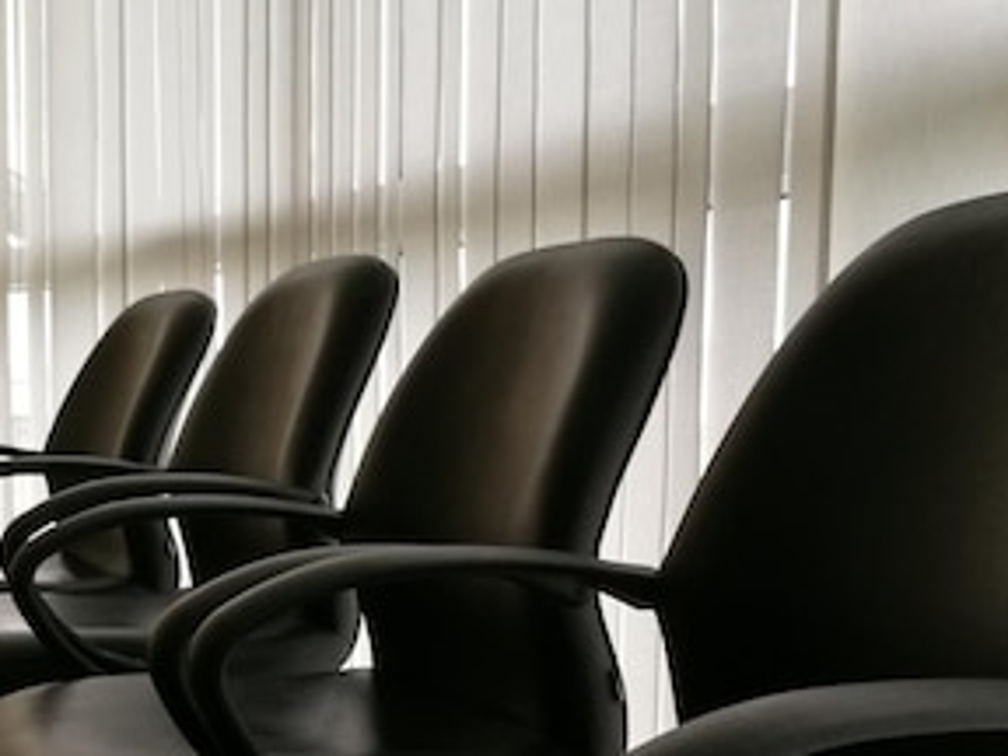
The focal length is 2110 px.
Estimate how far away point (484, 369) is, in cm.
188.1
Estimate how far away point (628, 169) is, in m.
2.198
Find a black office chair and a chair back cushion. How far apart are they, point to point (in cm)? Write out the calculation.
Black office chair: at (432, 645), depth ≈ 186.0 cm
Chair back cushion: at (516, 477), depth ≈ 175.7 cm
Offset across the image ≈ 16.0 cm
Depth offset = 186.0 − 175.7 = 10.3 cm
Straight-line distance = √(offset across the image² + depth offset²) = √(16.0² + 10.3²) = 19.0 cm
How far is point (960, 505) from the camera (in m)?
1.346
